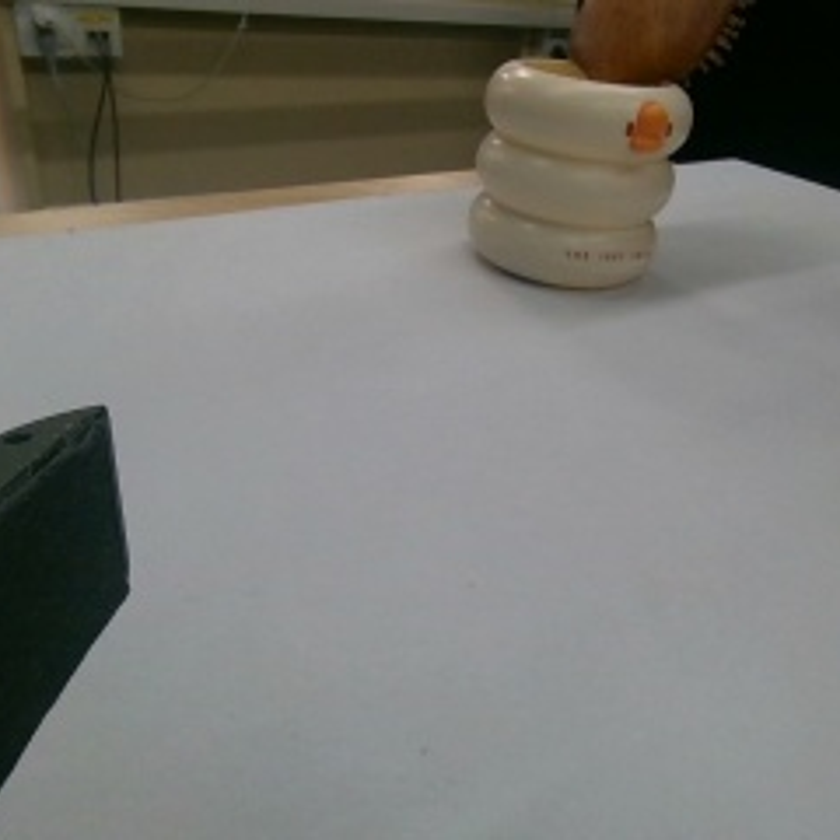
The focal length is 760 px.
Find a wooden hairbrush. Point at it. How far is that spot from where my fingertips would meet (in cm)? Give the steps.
Where the fingertips would meet: pixel (484, 434), depth ~ 11.2 cm
Wooden hairbrush: pixel (645, 43), depth ~ 35.5 cm
Forward = object depth - fingertip depth = 35.5 - 11.2 = 24.3 cm
Right of the fingertips ~ 9.7 cm
Down from the fingertips ~ -17.9 cm
Straight-line distance = sqrt(forward**2 + right**2 + down**2) = sqrt(24.3**2 + 9.7**2 + (-17.9)**2) = 31.7 cm
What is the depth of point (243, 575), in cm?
20.4
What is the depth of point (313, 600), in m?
0.199
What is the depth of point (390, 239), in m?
0.439
